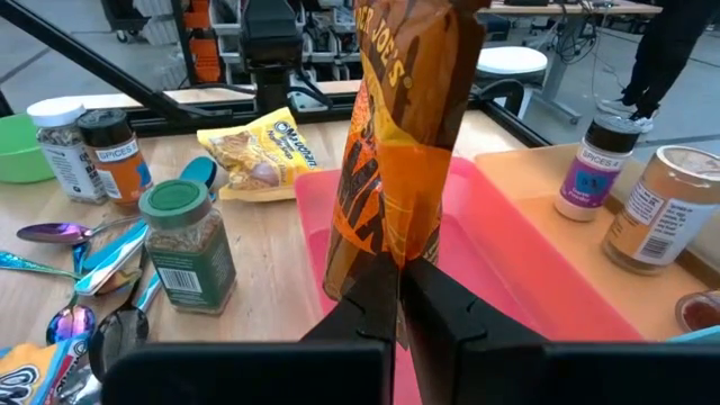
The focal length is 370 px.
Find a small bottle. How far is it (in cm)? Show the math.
Pixel: (609, 141)
Opposite edges: (567, 216), (621, 118)
Size in pixels = √((621 − 567)² + (216 − 118)²) = 112 px
Actual size ≈ 11.4 cm
Distance = focal length × actual size / size in pixels = 370 × 11.4 / 112 = 37.7 cm
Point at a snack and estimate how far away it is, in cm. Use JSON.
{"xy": [421, 35], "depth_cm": 8.1}
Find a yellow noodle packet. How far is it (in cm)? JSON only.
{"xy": [261, 151], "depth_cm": 41.4}
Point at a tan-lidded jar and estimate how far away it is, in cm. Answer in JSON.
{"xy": [673, 200], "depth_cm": 30.0}
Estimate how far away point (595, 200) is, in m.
0.394
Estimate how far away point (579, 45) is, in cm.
298.1
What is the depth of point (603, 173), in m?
0.373
